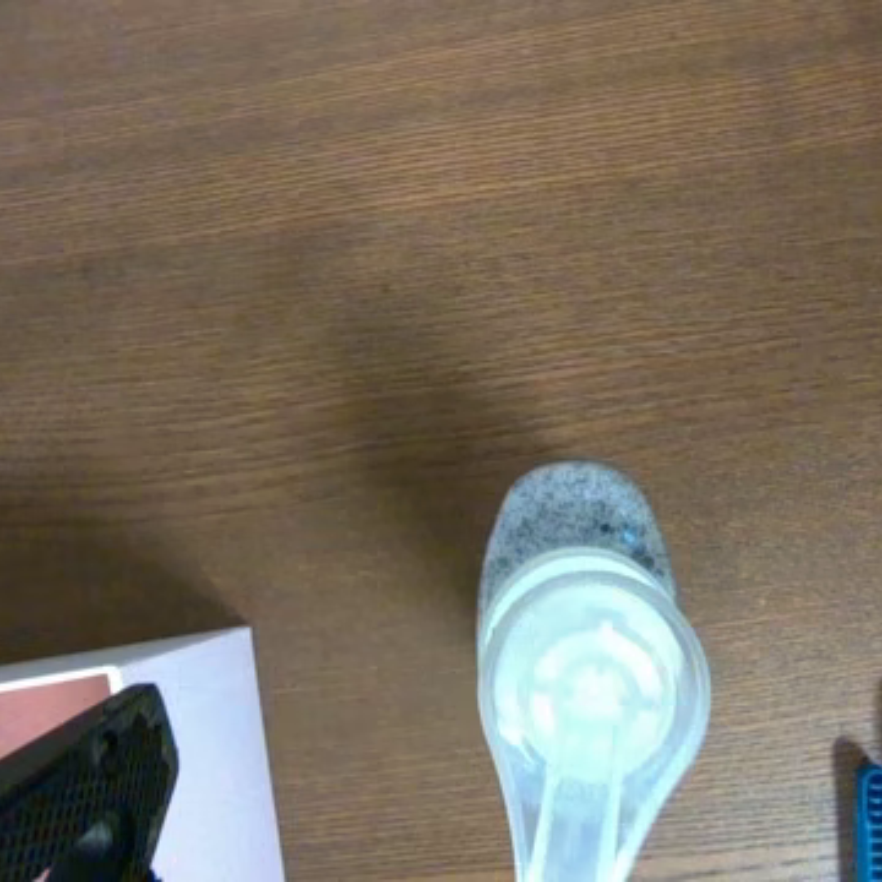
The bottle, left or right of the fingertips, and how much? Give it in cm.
1.1 cm to the right
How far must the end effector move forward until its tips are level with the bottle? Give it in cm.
approx. 4.1 cm
